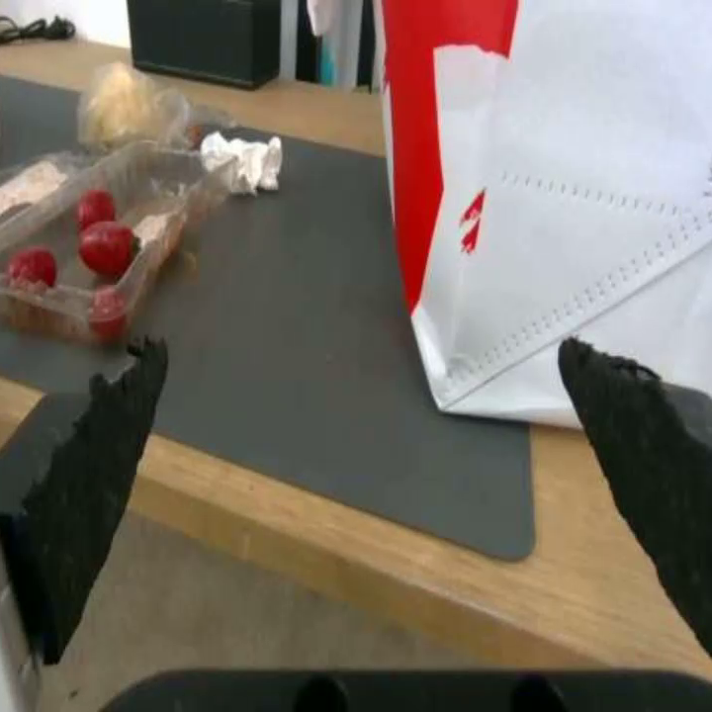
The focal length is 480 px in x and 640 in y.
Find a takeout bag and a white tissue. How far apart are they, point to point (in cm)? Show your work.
Takeout bag: at (594, 154), depth ≈ 19.7 cm
White tissue: at (258, 159), depth ≈ 42.9 cm
Difference across the image ≈ 18.5 cm
Depth difference = 42.9 − 19.7 = 23.2 cm
Straight-line distance = √(difference across the image² + depth difference²) = √(18.5² + 23.2²) = 29.7 cm
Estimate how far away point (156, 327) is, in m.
0.284
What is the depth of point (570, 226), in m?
0.209
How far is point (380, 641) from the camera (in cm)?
102.5
